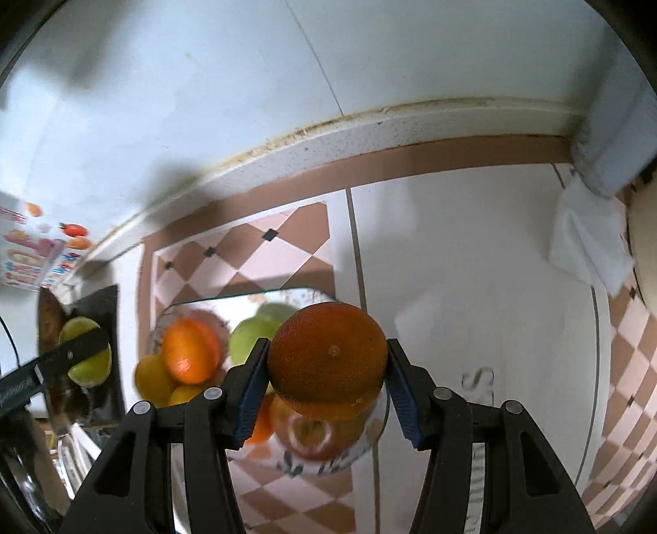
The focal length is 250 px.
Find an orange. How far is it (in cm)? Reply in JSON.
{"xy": [327, 358], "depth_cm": 9.2}
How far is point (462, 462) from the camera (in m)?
0.044
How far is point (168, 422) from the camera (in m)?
0.061
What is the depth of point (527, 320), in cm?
15.5
